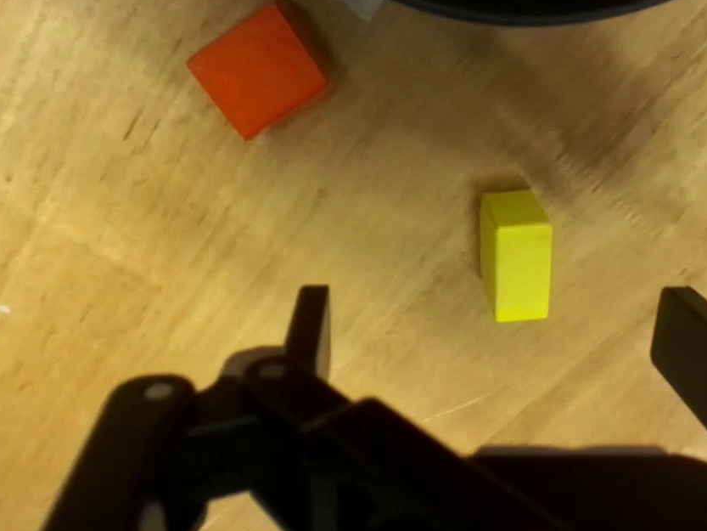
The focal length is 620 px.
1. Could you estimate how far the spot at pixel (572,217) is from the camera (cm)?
About 22.2 cm.
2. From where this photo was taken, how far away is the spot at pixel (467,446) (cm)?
I'd say 27.9 cm.
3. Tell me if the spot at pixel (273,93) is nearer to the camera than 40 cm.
yes
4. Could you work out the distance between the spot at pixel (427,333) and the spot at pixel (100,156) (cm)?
About 13.5 cm.
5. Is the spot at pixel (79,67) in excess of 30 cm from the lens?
no
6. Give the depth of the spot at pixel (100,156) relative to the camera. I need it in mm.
213 mm from the camera.
